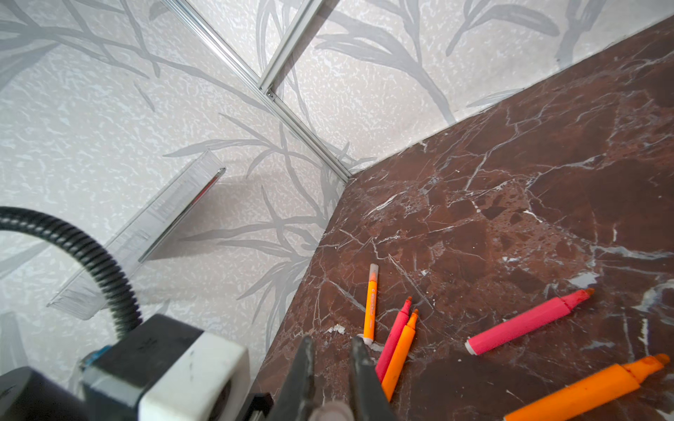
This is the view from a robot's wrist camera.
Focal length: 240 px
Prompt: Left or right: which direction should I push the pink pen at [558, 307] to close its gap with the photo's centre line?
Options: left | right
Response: left

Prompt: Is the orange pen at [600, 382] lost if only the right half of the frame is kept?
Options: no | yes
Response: no

